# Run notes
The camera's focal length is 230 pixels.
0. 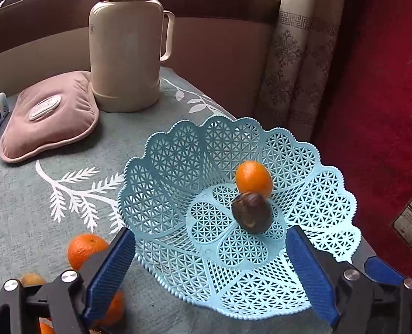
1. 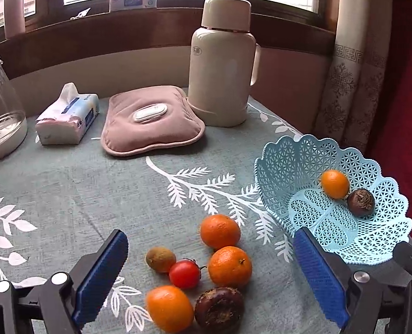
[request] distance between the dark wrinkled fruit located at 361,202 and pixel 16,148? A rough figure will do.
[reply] Estimated: 616 mm.
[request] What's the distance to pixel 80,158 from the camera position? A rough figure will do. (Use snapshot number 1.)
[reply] Roughly 322 mm from the viewpoint.
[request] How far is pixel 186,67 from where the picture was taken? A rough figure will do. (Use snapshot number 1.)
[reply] 621 mm.
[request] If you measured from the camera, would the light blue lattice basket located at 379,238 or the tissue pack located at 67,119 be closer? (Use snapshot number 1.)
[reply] The light blue lattice basket, I think.
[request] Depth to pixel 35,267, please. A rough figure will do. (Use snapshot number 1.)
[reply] I'd say 179 mm.
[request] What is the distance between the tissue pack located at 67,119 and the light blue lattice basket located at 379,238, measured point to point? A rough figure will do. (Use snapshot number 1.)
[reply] Roughly 503 mm in a straight line.
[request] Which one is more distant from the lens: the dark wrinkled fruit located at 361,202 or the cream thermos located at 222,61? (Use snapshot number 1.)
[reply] Probably the cream thermos.
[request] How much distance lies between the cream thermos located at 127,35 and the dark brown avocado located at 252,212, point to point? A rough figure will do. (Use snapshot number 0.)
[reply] It's about 293 mm.
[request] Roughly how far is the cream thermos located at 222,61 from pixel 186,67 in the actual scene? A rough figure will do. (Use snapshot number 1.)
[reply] They're about 290 mm apart.
